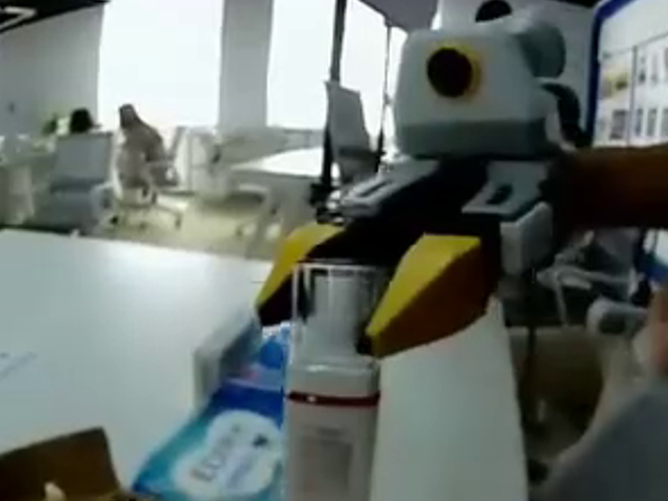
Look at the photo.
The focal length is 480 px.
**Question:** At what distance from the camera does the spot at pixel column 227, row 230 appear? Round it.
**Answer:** 396 cm

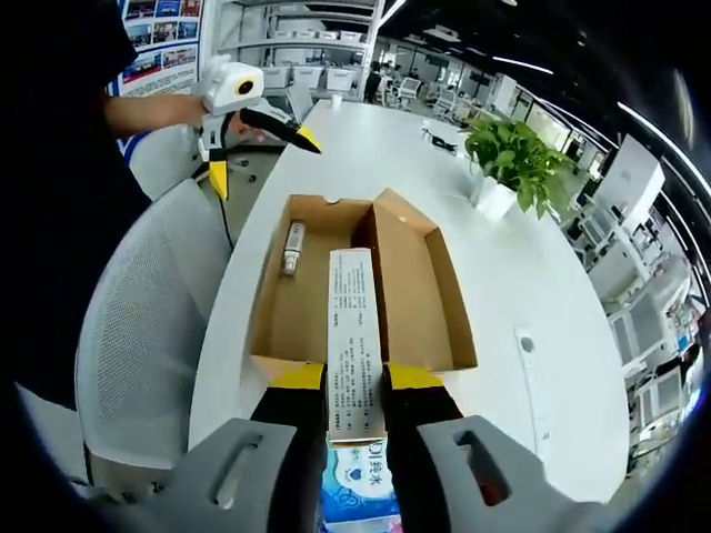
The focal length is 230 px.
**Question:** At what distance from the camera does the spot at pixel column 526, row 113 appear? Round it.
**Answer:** 398 cm

